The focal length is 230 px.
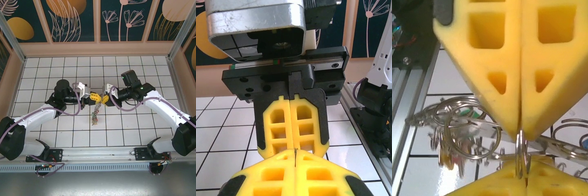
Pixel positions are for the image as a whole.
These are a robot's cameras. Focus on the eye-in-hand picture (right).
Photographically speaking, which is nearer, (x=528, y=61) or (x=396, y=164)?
(x=528, y=61)

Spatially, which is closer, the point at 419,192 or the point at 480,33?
the point at 480,33

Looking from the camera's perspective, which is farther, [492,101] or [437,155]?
[437,155]

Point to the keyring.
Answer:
(523, 154)

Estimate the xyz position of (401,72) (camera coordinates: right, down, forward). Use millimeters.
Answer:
(-152, -44, 425)

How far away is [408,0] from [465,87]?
0.162m

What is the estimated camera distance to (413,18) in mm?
421

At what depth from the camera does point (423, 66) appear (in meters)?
0.418

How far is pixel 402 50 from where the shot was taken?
442mm

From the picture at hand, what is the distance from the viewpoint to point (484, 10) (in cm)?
6.4

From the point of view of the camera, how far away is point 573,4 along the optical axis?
58 millimetres

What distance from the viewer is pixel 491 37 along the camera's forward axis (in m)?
0.071

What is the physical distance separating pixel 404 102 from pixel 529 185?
1.160 ft

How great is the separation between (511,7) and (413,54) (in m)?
0.400

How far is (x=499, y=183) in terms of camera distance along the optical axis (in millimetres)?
74

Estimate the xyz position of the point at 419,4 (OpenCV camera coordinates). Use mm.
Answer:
(-121, -162, 412)

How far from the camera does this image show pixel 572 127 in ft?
1.027
